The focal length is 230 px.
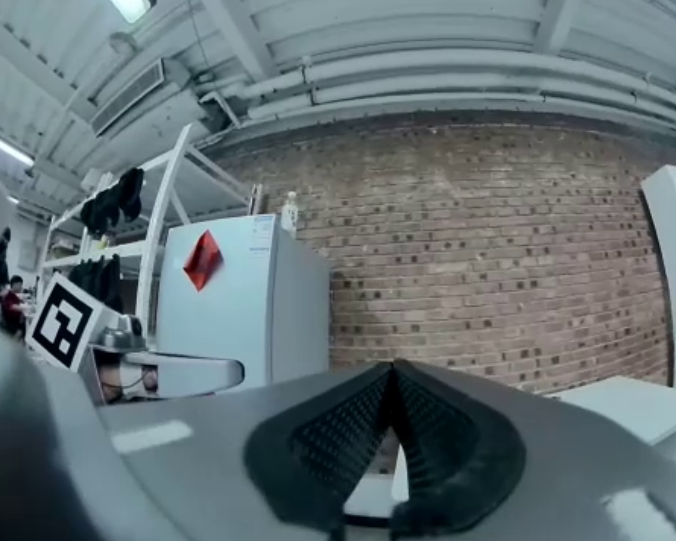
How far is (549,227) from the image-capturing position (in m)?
0.888

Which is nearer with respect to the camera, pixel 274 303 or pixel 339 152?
pixel 274 303

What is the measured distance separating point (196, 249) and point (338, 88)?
3.906 ft

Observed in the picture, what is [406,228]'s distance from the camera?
1.155 m

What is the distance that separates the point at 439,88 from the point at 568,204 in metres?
1.051

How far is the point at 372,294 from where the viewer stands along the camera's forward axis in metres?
1.155

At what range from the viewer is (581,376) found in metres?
0.713

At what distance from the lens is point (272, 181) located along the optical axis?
4.968 ft

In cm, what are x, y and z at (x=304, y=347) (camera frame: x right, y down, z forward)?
(-12.9, 28.5, 85.7)

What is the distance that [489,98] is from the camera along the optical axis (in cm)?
97.1

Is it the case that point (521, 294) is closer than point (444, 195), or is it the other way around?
point (521, 294)

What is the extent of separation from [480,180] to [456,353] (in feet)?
3.122

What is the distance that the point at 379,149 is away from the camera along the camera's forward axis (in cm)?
129.8

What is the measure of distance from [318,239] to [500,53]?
4.828ft

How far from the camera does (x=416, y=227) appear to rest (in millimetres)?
1137

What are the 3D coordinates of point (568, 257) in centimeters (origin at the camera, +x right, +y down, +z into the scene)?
(119.6, -4.2, 82.7)

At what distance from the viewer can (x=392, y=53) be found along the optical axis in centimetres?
89.1

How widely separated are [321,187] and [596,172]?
71.12 inches

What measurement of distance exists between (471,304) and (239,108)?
2089 mm

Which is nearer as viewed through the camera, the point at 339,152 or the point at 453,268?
the point at 453,268

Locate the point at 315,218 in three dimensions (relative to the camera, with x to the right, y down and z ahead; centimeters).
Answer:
(-13.9, -30.5, 134.4)
